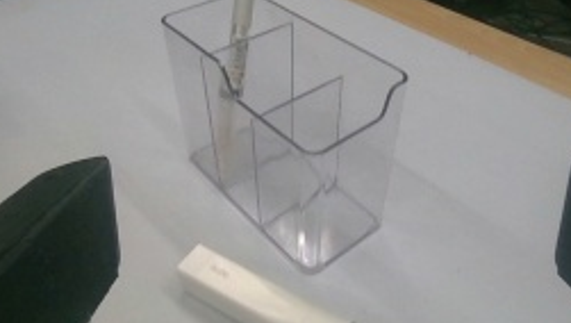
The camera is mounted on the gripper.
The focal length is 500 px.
Relative to the camera, the spot at pixel (203, 162) sits at a depth of 12.3 in.
The range from the camera to the spot at pixel (483, 1) is 77.0 in.
Looking at the spot at pixel (83, 128) and the spot at pixel (76, 7), what sits nearer the lens is the spot at pixel (83, 128).
The distance from the camera to the spot at pixel (340, 101) comes out to 10.5 in.
The distance separating the spot at pixel (437, 303) and the spot at pixel (340, 101) is roughly 4.6 in.
In the real scene, the spot at pixel (83, 128) and the spot at pixel (483, 1) are separated by 76.9 in, point to point.
